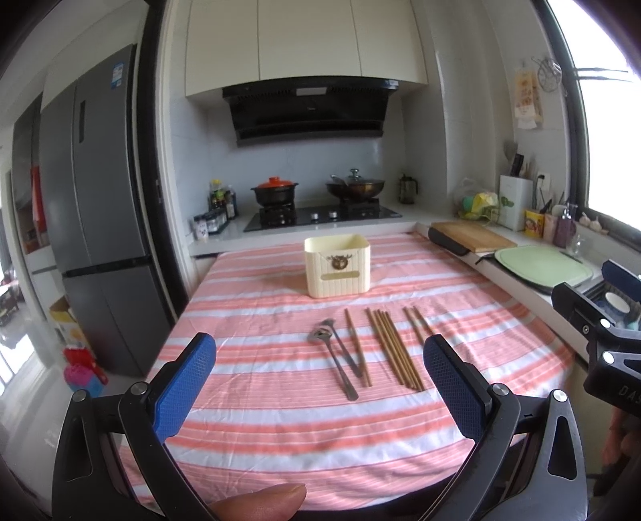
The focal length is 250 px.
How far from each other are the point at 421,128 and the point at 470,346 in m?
1.281

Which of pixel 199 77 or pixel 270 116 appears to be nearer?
pixel 199 77

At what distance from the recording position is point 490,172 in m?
0.937

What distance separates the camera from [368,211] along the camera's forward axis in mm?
1240

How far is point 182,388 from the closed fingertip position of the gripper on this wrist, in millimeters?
76

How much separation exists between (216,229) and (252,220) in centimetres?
22.1

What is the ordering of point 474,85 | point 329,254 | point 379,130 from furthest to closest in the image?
point 379,130 > point 474,85 > point 329,254

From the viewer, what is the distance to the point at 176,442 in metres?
0.247

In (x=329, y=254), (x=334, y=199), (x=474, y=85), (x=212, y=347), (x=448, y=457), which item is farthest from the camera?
(x=334, y=199)

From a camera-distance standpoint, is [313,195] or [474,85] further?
[313,195]

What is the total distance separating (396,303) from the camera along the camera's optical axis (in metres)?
0.576

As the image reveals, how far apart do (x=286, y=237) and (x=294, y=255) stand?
13.4cm

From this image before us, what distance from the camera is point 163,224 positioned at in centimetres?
86.2

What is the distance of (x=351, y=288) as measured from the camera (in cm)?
62.4

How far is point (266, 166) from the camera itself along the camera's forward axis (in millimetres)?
1435

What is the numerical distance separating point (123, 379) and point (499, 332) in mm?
1991

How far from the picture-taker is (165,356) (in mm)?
429

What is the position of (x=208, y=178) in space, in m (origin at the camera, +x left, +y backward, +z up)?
(0.656, -1.311, 0.515)

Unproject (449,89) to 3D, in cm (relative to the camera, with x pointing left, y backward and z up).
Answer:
(-67.1, -89.2, 89.7)

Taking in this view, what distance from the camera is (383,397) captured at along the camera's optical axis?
0.331 m

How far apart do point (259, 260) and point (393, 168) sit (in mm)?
1137

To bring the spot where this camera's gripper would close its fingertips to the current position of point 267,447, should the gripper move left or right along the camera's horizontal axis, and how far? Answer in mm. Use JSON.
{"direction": "left", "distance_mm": 67}

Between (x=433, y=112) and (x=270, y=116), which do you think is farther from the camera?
(x=270, y=116)

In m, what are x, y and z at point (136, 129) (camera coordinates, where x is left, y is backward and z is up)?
(0.741, -0.687, 0.553)

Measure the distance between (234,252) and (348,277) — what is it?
0.579 m

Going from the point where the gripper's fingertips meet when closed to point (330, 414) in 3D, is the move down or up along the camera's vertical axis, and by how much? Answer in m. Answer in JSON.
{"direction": "down", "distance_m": 0.181}

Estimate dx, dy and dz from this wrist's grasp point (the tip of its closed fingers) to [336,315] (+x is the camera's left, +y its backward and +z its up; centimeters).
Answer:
(-4.2, -42.1, -7.9)
